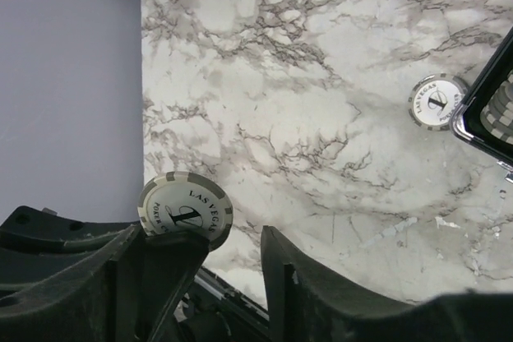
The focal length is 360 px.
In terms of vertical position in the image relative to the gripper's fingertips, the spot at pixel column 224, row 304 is further down.
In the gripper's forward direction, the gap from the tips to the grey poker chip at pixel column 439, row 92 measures 13.2 centimetres.
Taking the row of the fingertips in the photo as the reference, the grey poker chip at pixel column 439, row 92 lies above it.
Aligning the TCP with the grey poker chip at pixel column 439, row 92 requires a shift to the right.
